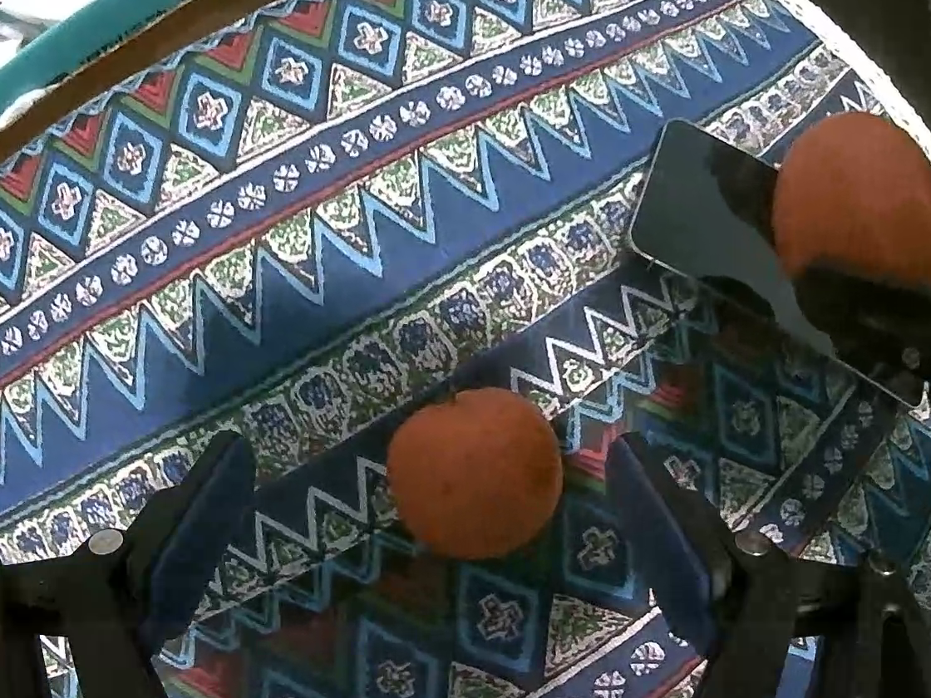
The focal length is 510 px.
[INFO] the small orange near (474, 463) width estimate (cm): 4.2
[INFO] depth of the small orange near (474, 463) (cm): 11.2
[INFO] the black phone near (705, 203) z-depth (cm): 17.5
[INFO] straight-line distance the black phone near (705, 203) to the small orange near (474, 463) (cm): 13.7
